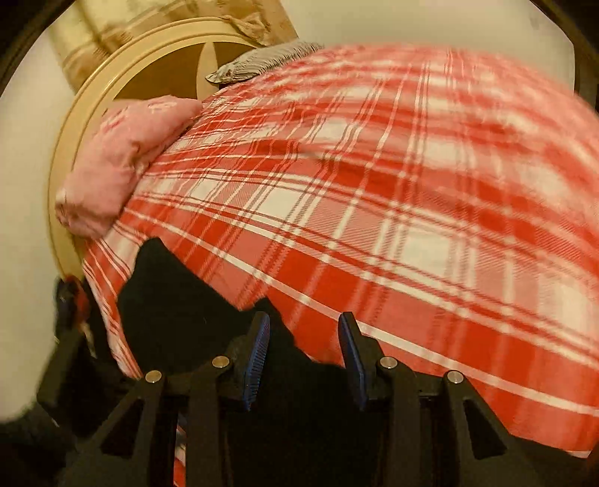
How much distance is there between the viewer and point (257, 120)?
0.427 m

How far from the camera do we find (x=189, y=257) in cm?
25.9

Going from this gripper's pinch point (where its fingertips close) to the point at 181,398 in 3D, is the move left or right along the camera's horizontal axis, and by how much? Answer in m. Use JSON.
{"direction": "left", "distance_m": 0.042}

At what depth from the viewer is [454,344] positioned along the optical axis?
0.128 metres

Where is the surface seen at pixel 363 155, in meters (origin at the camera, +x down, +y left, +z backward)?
(-0.124, -0.074, -0.252)

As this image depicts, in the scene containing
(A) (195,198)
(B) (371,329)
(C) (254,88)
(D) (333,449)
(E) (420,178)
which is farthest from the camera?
(C) (254,88)

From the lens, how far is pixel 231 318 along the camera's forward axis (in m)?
0.169

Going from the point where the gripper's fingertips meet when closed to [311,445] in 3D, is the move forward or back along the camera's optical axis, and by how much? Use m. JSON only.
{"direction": "back", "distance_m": 0.020}

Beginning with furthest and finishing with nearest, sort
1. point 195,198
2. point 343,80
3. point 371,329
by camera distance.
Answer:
1. point 343,80
2. point 195,198
3. point 371,329

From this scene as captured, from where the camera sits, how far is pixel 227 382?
6.8 cm

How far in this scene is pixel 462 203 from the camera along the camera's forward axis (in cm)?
18.0

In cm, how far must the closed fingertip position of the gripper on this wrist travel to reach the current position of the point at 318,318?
4.6

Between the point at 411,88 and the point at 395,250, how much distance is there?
1.313 ft

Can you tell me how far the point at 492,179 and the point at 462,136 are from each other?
9.3cm

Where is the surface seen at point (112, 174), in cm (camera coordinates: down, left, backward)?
(-22.0, 49.5, -41.9)

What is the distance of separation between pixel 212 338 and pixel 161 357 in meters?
0.075

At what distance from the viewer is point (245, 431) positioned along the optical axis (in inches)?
5.20

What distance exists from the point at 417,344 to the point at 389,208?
4.97 inches

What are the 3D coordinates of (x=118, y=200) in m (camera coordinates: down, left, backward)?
(-0.151, 0.480, -0.448)

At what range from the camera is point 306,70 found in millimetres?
594

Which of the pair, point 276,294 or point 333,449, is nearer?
point 333,449

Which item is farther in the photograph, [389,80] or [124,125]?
[124,125]

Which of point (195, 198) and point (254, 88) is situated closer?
point (195, 198)

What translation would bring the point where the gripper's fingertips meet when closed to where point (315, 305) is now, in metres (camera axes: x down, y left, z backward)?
(0.001, -0.009, -0.050)

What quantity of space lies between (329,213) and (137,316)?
241mm

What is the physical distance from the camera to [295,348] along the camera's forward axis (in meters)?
0.148

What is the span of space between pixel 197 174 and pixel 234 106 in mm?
336
